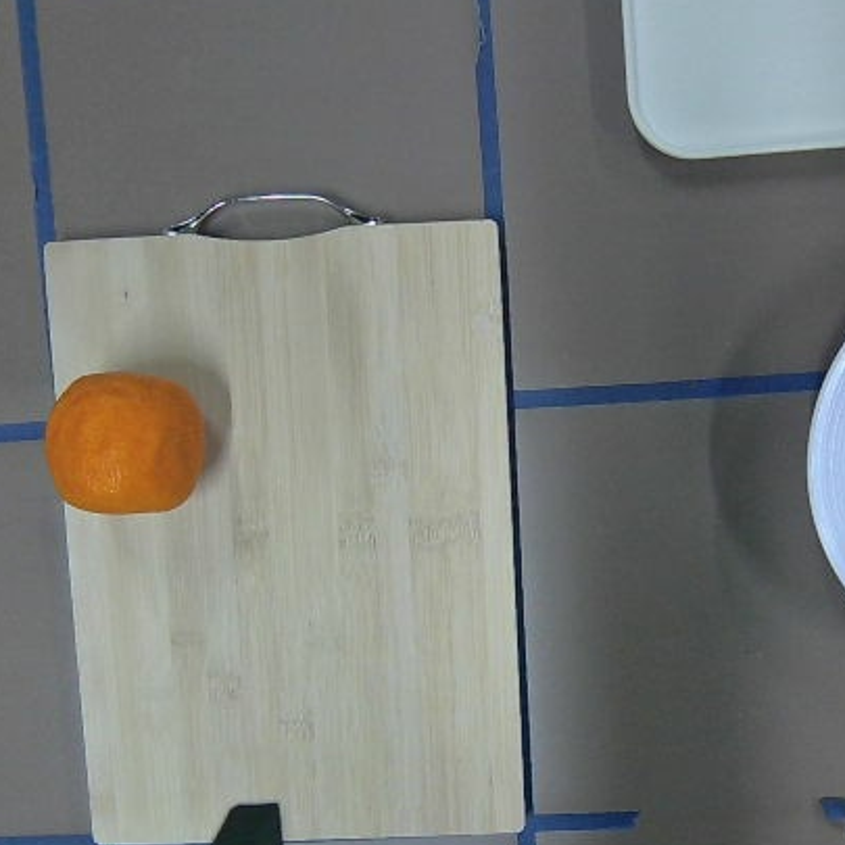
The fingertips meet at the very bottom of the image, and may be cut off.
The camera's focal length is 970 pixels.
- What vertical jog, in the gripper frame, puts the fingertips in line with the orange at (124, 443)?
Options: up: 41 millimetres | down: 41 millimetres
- up: 41 millimetres
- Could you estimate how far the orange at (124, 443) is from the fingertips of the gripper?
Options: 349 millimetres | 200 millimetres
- 349 millimetres
